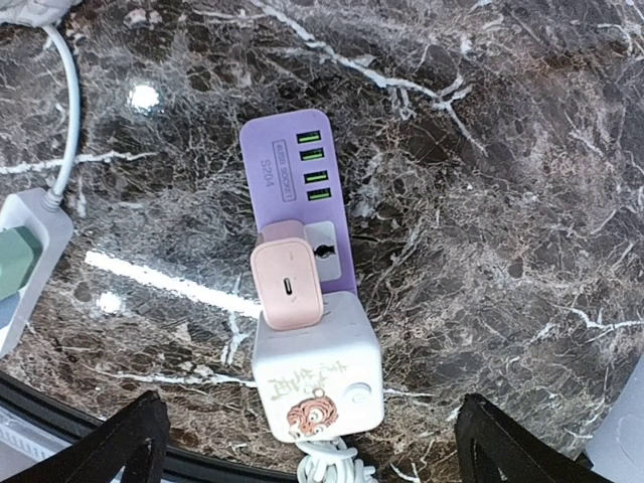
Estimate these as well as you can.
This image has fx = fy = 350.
How far above or below the gripper's pointing line does the pink charger sit in the in-hand camera (millimeters)? Roughly is fine.
18 up
In the approach direction, what's the distance between the fingertips and the purple power strip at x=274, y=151 (millimeters)? Roughly is fine. Digits only.
117
Is the robot's tool lined up with the purple power strip, allowing 40 mm of error? True or false?
false
How far in front of the tool tip does the pink charger sit along the approach axis, ignoring sideways offset (millimeters)? Roughly is fine. Digits only.
67
Where is the pink charger left-right relative to the gripper fingers, and how far (millimeters)? Roughly is fine.
13 left
